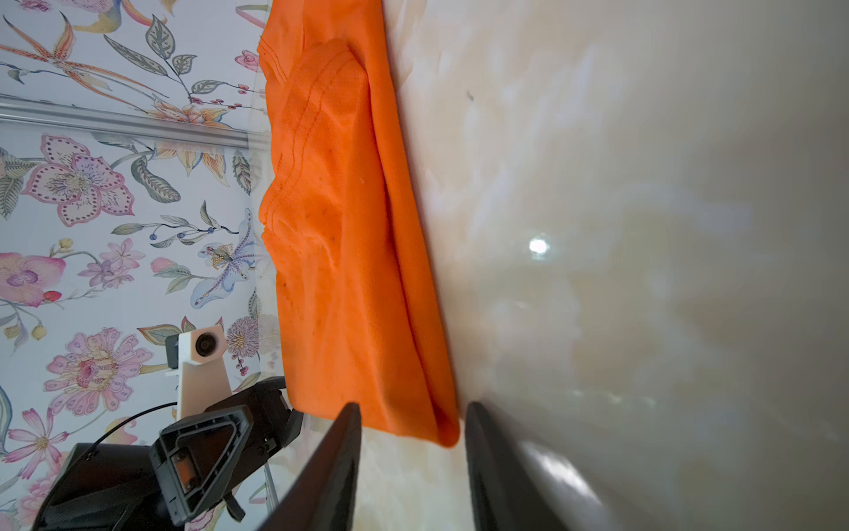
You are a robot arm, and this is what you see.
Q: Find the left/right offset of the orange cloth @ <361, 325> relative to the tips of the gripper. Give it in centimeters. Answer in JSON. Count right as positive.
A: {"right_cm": -2.3}
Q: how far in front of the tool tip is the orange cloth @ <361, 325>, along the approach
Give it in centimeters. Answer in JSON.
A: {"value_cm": 3.3}
